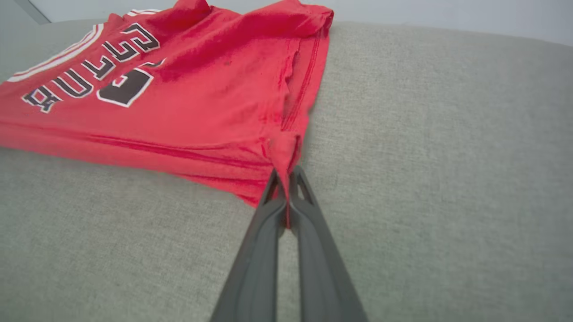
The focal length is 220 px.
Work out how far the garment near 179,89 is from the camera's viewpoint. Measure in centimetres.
About 22.4 centimetres from the camera.
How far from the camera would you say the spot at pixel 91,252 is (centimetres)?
16.7 centimetres or so.
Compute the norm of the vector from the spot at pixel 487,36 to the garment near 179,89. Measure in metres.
Close to 0.357 metres.
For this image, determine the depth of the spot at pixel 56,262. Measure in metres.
I'd say 0.168 metres.
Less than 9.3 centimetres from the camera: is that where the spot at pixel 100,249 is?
Nope
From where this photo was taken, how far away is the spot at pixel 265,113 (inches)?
Looks like 7.7 inches.
